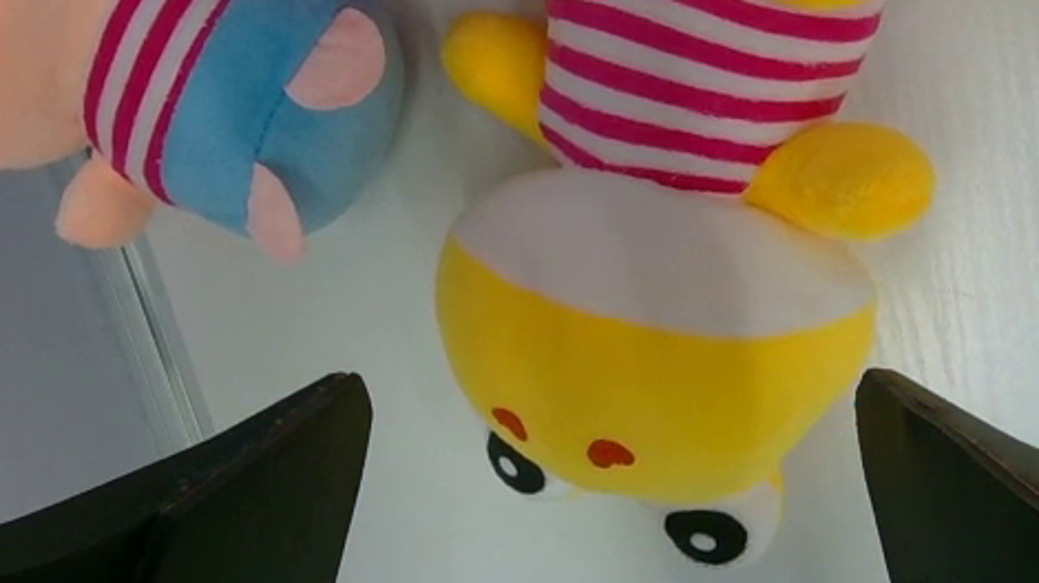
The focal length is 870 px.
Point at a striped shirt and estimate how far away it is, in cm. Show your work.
Position in the image: (684, 78)
Edges: (549, 14), (829, 116)
Size in the image = sqrt((829 - 549)^2 + (116 - 14)^2) = 298 px
True size ≈ 7.5 cm
Depth = focal length * true size / size in the image = 870 * 7.5 / 298 = 21.9 cm
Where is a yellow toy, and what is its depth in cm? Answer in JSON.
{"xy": [659, 305], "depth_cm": 20.1}
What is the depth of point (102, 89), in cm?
23.5
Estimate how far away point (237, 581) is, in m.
0.099
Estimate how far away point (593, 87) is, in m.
0.214
